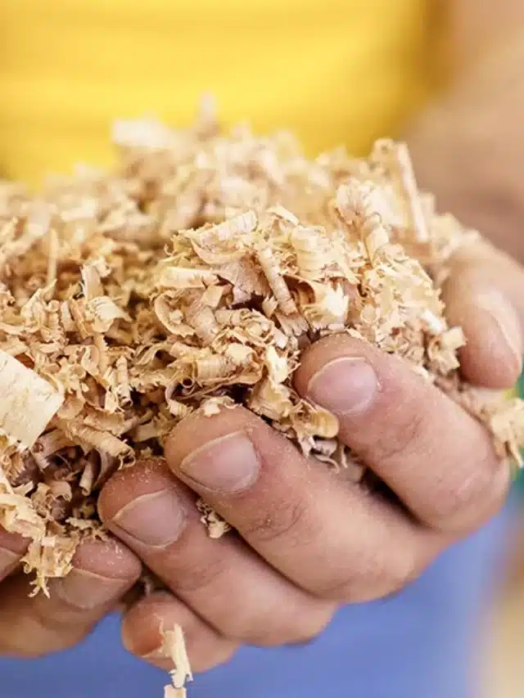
* **3D distance between the wood shaving @ (178, 662) and the spot at pixel (131, 511):** 3.2 cm
* **measured depth of the wood shaving @ (178, 662):** 24.1 cm
* **3D dist the spot at pixel (271, 478) to the spot at pixel (29, 353):** 5.3 cm
* **the spot at pixel (355, 542) z distance from camera:** 25.6 cm
